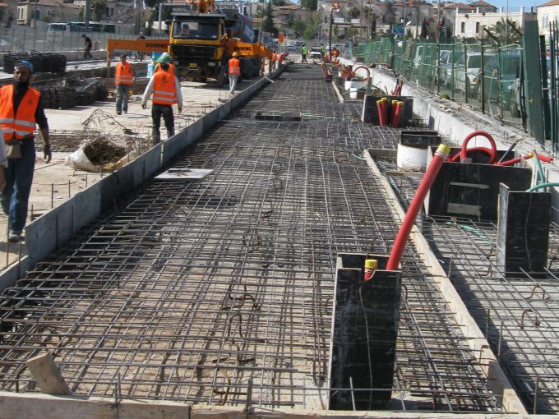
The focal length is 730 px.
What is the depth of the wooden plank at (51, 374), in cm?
341.4
